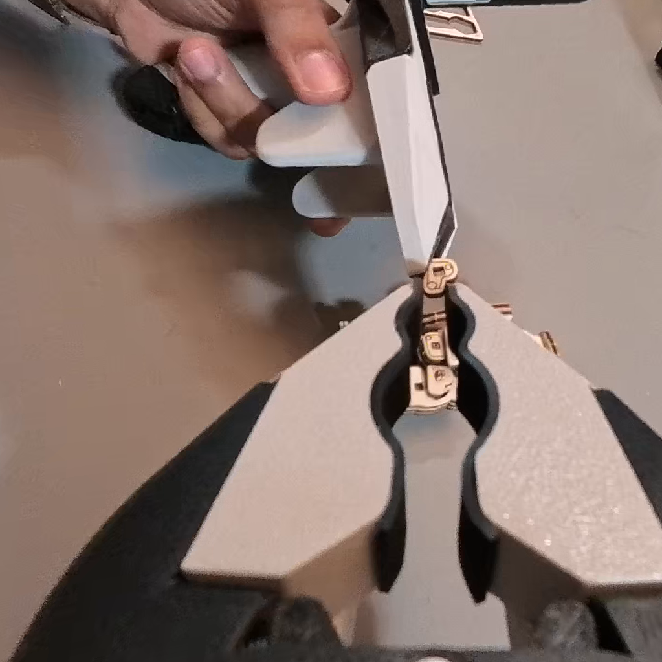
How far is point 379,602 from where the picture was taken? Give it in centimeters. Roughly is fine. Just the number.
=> 17
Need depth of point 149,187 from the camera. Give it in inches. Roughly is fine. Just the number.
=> 10
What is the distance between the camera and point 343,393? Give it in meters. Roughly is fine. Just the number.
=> 0.09
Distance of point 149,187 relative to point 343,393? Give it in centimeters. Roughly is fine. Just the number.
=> 18
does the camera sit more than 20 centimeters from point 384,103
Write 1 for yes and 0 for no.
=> 0
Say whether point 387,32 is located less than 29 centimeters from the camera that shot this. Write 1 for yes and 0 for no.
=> 1
